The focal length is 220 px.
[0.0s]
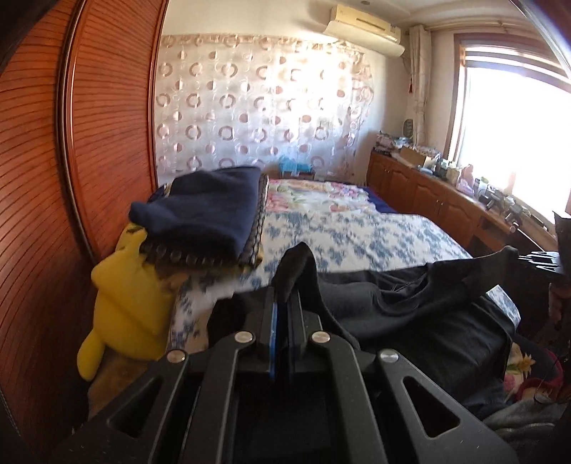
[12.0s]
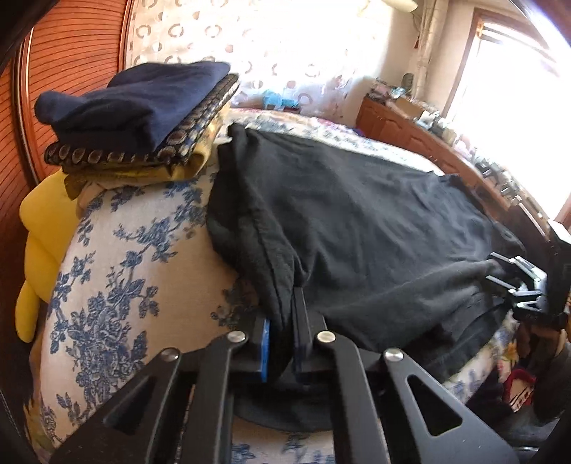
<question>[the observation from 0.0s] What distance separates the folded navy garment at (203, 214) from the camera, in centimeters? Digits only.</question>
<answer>29.1</answer>
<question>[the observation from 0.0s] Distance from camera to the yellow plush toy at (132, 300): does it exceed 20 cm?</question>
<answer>Yes</answer>
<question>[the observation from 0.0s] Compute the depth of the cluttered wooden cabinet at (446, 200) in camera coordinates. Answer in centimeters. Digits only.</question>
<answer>129.2</answer>
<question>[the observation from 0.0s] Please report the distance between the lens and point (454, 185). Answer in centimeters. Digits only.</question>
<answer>136.4</answer>
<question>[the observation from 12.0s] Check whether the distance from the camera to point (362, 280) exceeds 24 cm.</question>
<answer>No</answer>
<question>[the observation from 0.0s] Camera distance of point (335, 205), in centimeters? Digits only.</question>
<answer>129.2</answer>
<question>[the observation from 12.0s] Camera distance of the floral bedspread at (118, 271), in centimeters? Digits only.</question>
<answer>11.7</answer>
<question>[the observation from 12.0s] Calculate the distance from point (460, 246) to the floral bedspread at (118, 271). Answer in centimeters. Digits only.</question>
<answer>36.4</answer>
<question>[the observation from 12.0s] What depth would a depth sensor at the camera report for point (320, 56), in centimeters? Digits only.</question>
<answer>145.8</answer>
